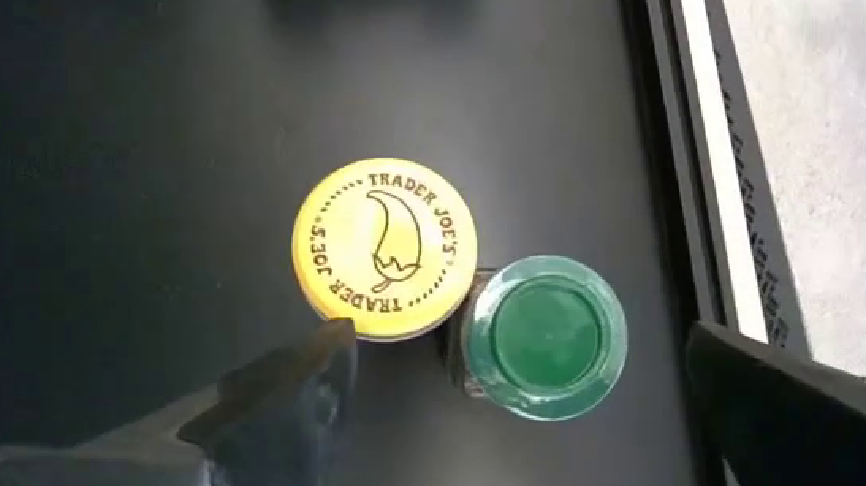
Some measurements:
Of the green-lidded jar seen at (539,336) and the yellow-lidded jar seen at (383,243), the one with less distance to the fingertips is the green-lidded jar.
